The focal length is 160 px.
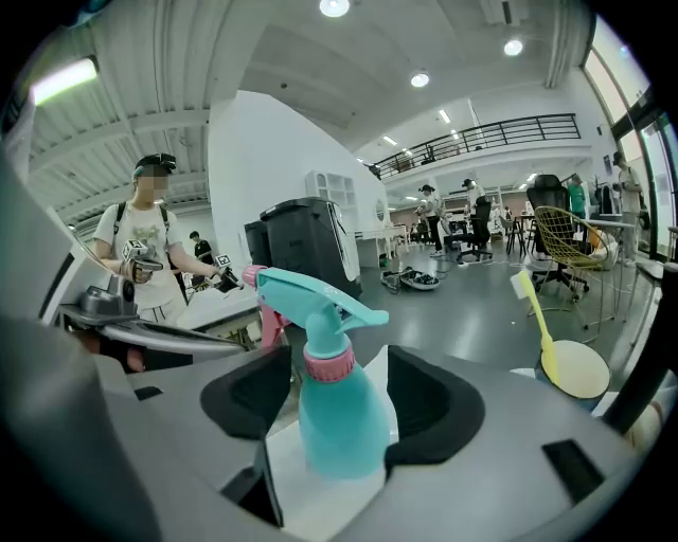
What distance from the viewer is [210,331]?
59.0cm

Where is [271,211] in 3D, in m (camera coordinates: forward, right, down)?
(1.145, -0.504, -0.444)

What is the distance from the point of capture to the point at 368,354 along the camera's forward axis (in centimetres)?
88.5

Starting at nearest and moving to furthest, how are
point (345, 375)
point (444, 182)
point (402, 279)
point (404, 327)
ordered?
1. point (345, 375)
2. point (404, 327)
3. point (402, 279)
4. point (444, 182)

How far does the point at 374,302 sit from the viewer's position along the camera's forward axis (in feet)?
5.14

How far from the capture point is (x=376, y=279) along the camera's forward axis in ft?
7.37

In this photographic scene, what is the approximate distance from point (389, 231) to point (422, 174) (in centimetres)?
300.4

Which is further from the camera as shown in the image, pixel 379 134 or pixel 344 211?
pixel 379 134

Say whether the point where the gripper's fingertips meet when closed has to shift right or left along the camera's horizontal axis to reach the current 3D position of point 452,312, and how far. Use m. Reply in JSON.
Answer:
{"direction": "right", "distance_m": 0.929}

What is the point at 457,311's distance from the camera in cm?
108.6

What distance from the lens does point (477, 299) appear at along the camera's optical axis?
1.17m

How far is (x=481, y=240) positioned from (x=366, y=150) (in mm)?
5789

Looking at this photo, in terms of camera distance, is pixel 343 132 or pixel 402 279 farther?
pixel 343 132

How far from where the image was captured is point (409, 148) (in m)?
4.83

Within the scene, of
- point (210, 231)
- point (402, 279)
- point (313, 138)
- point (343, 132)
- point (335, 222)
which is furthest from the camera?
point (343, 132)

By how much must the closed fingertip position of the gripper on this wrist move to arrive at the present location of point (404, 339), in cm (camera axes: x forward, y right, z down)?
(84.1, 44.2, 40.7)

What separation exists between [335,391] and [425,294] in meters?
1.70

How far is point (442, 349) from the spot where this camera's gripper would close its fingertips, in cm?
99.5

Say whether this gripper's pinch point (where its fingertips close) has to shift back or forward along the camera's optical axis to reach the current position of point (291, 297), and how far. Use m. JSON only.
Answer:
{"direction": "back", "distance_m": 0.020}

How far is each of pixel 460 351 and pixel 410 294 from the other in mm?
893

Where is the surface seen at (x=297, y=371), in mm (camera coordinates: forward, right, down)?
(827, -233, 598)

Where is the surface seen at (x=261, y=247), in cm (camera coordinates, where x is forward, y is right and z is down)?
(153.0, -77.2, -21.8)

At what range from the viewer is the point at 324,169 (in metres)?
2.74

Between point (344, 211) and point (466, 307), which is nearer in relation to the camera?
point (466, 307)

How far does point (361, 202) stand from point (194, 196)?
14.236 feet

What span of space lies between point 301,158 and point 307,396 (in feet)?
10.20

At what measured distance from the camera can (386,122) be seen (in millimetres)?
4324
